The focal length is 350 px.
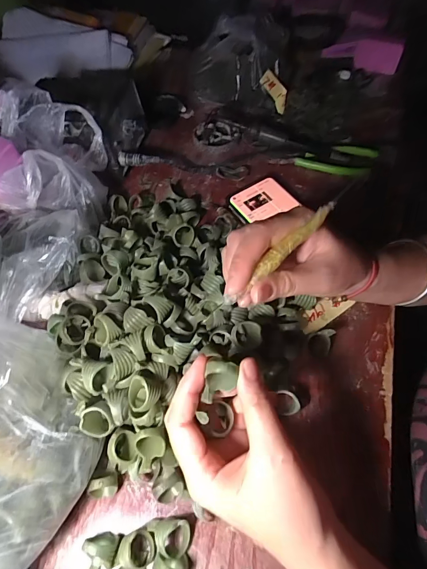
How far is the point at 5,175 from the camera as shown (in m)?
0.351

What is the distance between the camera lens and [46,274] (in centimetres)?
33.5

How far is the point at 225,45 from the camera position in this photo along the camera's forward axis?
1.827 ft

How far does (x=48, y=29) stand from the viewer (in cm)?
58.5

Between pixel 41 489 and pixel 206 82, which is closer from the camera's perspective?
pixel 41 489

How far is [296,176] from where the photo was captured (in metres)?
0.491

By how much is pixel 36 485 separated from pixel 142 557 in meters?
0.106

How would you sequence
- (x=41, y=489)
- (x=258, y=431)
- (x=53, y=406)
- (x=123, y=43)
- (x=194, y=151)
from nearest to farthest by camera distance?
(x=258, y=431)
(x=41, y=489)
(x=53, y=406)
(x=194, y=151)
(x=123, y=43)

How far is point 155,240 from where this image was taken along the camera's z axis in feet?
1.336

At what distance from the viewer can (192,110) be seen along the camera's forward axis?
1.902 feet

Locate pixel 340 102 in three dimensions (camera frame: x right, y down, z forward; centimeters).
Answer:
(20.2, -29.1, 55.2)

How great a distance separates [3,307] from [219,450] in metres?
0.237

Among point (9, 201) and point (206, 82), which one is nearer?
point (9, 201)

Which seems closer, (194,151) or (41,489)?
(41,489)

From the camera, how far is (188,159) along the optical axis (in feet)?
1.714

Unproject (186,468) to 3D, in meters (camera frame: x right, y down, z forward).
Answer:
(-0.017, 0.115, 0.216)

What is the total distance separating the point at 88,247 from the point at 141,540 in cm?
28.5

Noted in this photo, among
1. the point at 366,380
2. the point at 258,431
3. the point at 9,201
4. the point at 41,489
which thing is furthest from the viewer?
the point at 9,201

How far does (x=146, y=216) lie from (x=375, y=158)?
340 millimetres

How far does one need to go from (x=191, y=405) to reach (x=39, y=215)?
0.935 ft

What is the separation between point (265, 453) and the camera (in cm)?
20.7

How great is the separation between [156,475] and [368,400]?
8.03 inches

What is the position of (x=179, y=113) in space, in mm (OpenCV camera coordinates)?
(-56, -284, 574)
